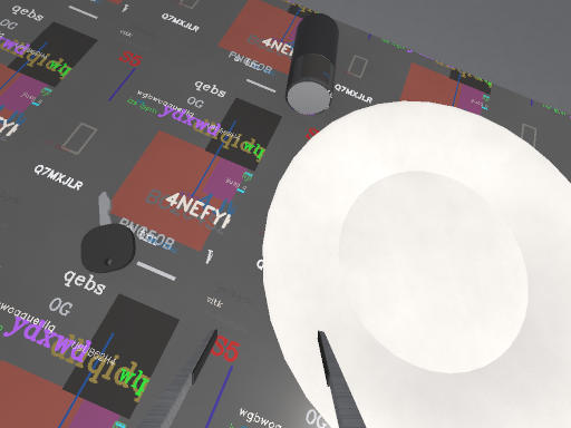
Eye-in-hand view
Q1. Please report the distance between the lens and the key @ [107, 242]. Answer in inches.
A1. 5.9 in

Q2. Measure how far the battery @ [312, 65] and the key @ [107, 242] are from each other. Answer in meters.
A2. 0.167 m

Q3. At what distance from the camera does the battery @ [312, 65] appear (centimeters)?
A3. 16.7 cm

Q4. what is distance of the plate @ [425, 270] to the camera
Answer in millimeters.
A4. 164 mm

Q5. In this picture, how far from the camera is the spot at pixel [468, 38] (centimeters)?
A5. 138.0 cm

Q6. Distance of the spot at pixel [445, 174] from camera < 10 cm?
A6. No

